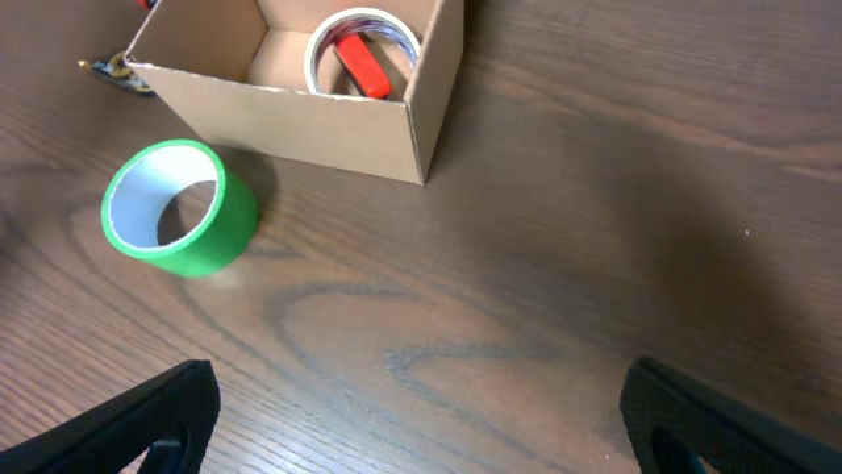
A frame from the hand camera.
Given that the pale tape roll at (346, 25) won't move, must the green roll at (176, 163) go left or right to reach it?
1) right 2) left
1
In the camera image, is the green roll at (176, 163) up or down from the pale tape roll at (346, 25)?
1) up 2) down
2
